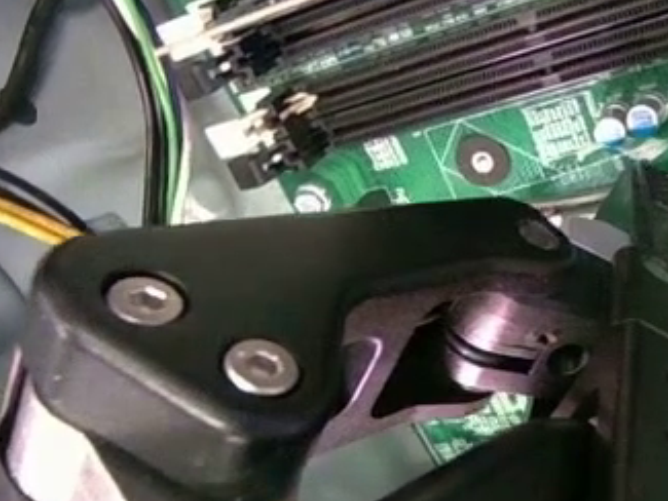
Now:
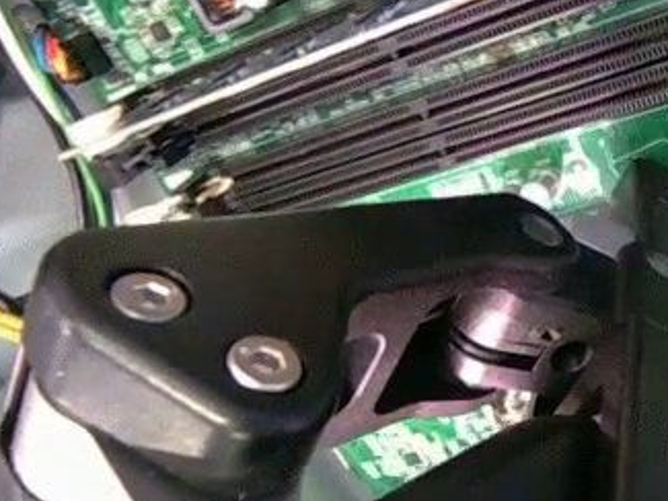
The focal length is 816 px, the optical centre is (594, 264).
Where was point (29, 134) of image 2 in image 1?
[92, 50]
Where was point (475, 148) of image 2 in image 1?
[583, 66]
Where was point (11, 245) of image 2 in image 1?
[61, 171]
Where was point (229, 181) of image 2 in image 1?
[313, 98]
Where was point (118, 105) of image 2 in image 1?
[209, 7]
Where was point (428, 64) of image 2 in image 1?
out of view
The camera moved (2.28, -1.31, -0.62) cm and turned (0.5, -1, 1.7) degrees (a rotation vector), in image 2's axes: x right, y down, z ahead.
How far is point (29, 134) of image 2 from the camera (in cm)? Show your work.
Same point in image 1: (92, 50)
Lens distortion: too large to triangulate
Depth by eye ~ 19.7 cm
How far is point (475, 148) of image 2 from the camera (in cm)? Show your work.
Same point in image 1: (583, 66)
Lens distortion: small
With the camera's turn undone = (583, 66) rotated by (-0.5, 1, -1.7) degrees = (591, 74)
Shift in x = 591 - 475 = 116 px
Pixels from centre = 591 - 594 = -3 px
Depth = (focal length * move right - pixels from centre * move ahead) / shift = (816 * 2.28 - (-3) * (-0.62)) / 116 = (1860.48 - 1.86) / 116 = 1858.62 / 116 = 16.0 cm
